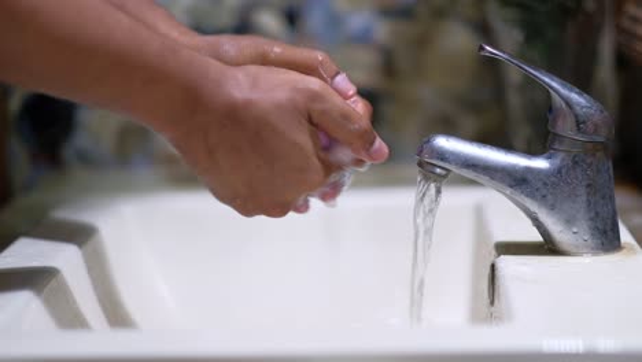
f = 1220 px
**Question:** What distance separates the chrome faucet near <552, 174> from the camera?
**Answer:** Roughly 83.4 centimeters

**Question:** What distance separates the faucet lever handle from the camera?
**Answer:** Roughly 82.7 centimeters

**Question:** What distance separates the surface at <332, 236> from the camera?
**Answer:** Roughly 101.6 centimeters

